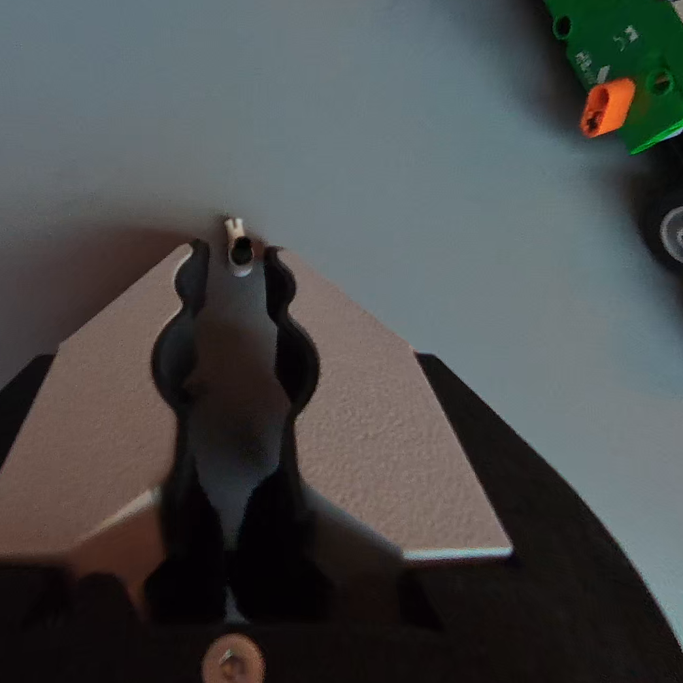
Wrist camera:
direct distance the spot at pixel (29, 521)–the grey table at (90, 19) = 6.3 in
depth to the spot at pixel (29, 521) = 2.5 in
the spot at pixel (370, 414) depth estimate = 3.4 in
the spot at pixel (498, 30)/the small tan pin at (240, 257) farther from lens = The spot at pixel (498, 30)
